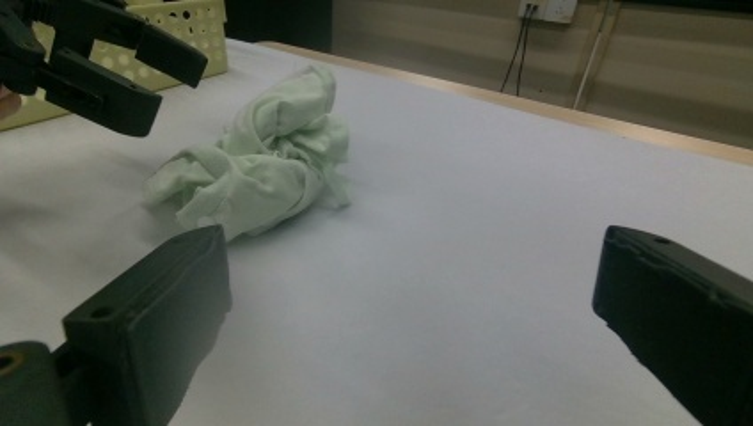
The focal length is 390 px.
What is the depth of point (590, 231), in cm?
23.7
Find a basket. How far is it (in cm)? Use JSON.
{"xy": [190, 27], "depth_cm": 41.6}
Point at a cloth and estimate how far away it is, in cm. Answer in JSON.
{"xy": [263, 160], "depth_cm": 21.2}
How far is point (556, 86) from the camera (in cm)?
135.1
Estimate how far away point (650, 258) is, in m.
0.074
